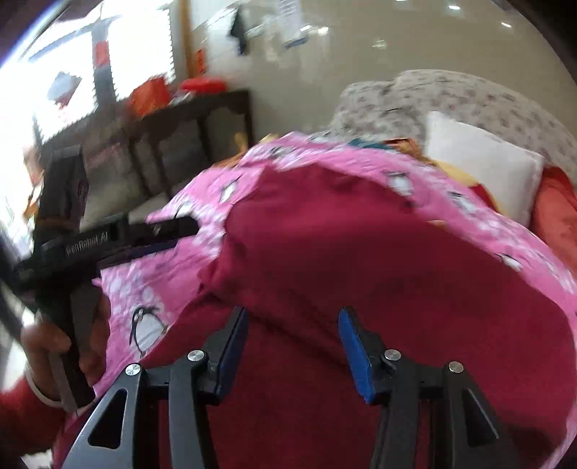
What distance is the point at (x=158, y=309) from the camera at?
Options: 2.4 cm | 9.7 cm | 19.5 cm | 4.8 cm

19.5 cm

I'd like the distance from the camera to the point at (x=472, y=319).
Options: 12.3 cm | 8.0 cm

12.3 cm

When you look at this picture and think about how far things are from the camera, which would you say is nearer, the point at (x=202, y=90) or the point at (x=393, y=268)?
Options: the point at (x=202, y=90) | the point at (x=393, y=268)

the point at (x=393, y=268)

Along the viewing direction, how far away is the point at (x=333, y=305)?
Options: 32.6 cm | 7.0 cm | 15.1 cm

15.1 cm

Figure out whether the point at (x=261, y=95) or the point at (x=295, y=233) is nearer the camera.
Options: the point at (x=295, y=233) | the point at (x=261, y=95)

the point at (x=295, y=233)

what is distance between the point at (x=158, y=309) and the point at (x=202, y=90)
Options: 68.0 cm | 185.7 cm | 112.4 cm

185.7 cm

